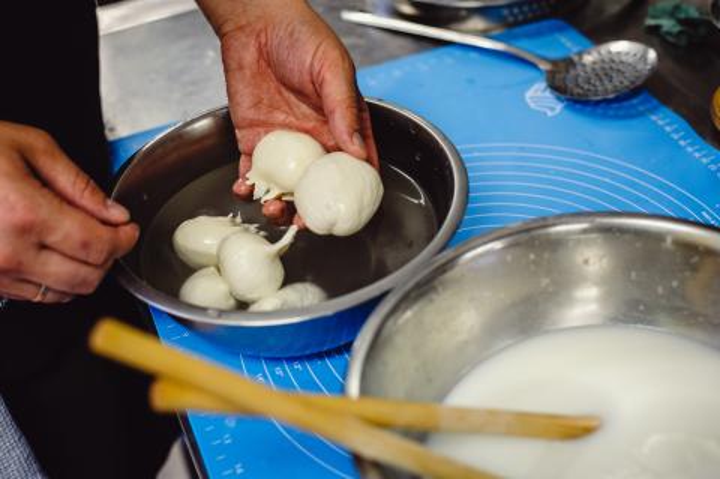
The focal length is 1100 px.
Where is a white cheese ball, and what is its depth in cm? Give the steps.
Location: (338, 194)
Endpoints: (300, 215), (377, 173)
Size in pixels = √((377 - 300)² + (215 - 173)²) = 88 px
True size ≈ 6.4 cm
Distance from the camera = focal length × true size / size in pixels = 1100 × 6.4 / 88 = 80.0 cm
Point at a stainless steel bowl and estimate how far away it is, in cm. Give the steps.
Location: (212, 194)
Endpoints: (140, 239), (461, 215)
Size in pixels = √((461 - 140)² + (239 - 215)²) = 322 px
True size ≈ 24.9 cm
Distance from the camera = focal length × true size / size in pixels = 1100 × 24.9 / 322 = 85.1 cm
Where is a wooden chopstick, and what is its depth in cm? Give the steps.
Location: (398, 413)
Endpoints: (150, 395), (596, 427)
Size in pixels = √((596 - 150)² + (427 - 395)²) = 447 px
True size ≈ 24.8 cm
Distance from the camera = focal length × true size / size in pixels = 1100 × 24.8 / 447 = 61.0 cm
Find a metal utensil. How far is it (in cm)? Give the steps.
Location: (560, 74)
Endpoints: (341, 14), (647, 77)
Size in pixels = √((647 - 341)² + (77 - 14)²) = 312 px
True size ≈ 28.5 cm
Distance from the camera = focal length × true size / size in pixels = 1100 × 28.5 / 312 = 100.5 cm
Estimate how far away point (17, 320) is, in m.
0.905
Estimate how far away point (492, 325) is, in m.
0.748
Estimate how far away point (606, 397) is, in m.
0.705
